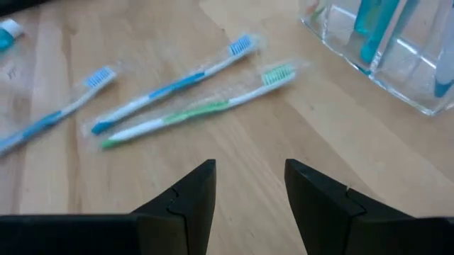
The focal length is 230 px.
<question>By how much should the gripper move forward to bring its tips level with the white toothbrush at (101, 78)? Answer in mm.</question>
<answer>148 mm.</answer>
<question>Say which of the blue bottle at (11, 30) and the blue-bristled toothbrush at (245, 45) is closer to the gripper's fingertips.</question>
<answer>The blue-bristled toothbrush.</answer>
<question>In gripper terms, how much left/right and up/down until the tool tip points at the white toothbrush at (101, 78)? Answer in mm.</question>
<answer>Left by 145 mm, up by 21 mm.</answer>
